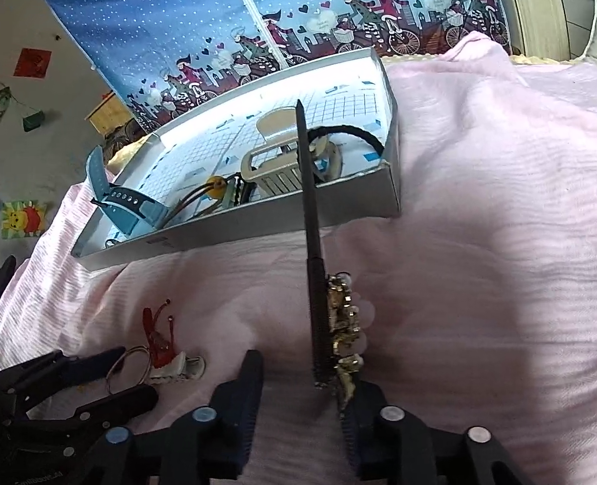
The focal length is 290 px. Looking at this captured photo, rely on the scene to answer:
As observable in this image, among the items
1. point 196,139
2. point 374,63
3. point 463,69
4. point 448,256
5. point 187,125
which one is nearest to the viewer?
point 448,256

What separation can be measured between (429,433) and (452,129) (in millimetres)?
180

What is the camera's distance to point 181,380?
131 millimetres

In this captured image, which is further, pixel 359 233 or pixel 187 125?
pixel 187 125

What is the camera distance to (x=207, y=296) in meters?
0.166

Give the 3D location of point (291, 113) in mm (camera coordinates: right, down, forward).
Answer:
(-5, -89, 188)

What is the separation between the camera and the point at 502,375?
0.076m

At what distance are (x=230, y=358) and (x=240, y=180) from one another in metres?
0.134

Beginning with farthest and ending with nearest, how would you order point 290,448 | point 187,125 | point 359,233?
1. point 187,125
2. point 359,233
3. point 290,448

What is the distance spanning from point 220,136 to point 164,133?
153mm

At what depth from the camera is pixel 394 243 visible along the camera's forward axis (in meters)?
0.136

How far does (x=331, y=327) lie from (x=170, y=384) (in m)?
0.096

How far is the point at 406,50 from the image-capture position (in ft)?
2.394

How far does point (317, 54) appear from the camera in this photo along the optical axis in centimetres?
81.1

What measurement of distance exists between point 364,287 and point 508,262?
68 millimetres

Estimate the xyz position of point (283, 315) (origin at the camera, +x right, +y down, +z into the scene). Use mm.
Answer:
(-7, 33, 131)

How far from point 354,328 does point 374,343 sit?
0.011 m

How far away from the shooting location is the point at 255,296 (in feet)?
0.484

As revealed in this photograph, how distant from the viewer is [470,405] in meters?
0.074

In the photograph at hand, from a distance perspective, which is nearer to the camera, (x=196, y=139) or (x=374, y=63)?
(x=374, y=63)

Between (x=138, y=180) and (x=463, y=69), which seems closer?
(x=463, y=69)

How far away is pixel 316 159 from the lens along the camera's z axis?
0.170m

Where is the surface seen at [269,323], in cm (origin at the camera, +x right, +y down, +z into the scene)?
(-1.4, 3.7, 13.2)
